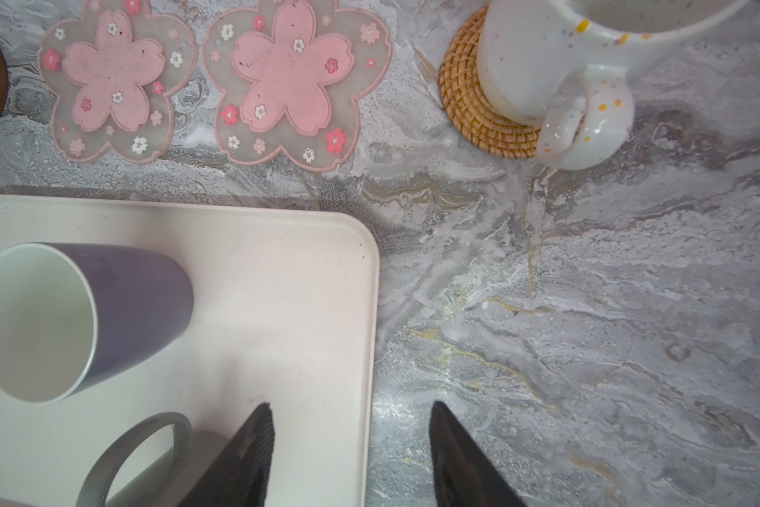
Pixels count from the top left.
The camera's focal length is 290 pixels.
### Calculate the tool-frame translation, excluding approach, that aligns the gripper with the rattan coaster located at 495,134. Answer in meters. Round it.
0.11 meters right; 0.06 meters up

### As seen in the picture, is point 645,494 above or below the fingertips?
Below

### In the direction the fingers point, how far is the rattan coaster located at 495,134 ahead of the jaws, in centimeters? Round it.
Roughly 16 centimeters

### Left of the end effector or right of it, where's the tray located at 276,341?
Left

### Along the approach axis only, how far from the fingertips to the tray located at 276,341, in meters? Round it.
Roughly 0.12 meters

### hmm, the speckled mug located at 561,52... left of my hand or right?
Right

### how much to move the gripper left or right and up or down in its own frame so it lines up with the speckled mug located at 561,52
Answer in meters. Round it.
0.09 meters right; 0.10 meters up

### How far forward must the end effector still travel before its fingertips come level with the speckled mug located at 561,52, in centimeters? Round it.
Roughly 9 centimeters

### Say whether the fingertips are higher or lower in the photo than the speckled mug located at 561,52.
Lower

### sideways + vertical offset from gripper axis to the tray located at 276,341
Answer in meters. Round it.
0.06 meters left; 0.08 meters down

